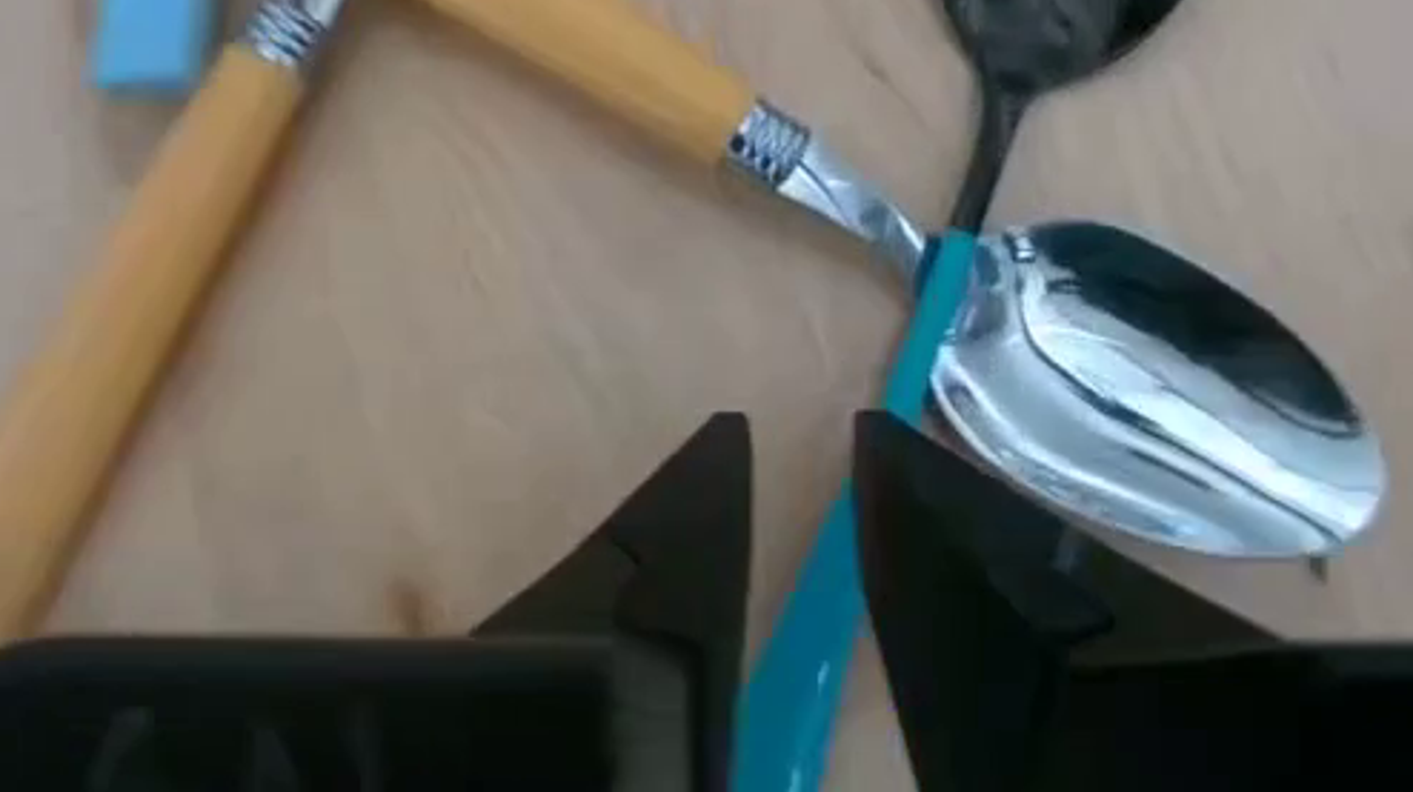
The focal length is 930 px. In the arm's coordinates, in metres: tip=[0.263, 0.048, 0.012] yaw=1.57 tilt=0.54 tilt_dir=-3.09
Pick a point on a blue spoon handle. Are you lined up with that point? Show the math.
Blue spoon handle: pixel (796, 616)
Spot straight below the gripper: (789, 446)
Error right in the image ≈ 0.001 m
Error up in the image ≈ -0.023 m
Image right, in the arm's axes = (cos(yaw), sin(yaw)) = (cos(1.57), sin(1.57)) = (0.001, 1.000)
Image up, in the arm's axes = (-sin(yaw), cos(yaw)) = (-1.000, 0.001)
Move = error right * image right + error up * image up = 0.001 * (0.001, 1.000) + (-0.023) * (-1.000, 0.001) = (0.023, 0.001) m
Target = tip + move = (0.263, 0.048) + (0.023, 0.001) = (0.286, 0.049) m
Length of the move = sqrt(0.023^2 + 0.001^2) = 0.023 m
Lined up (within 0.02 m)? 0.023 >= 0.02, so no
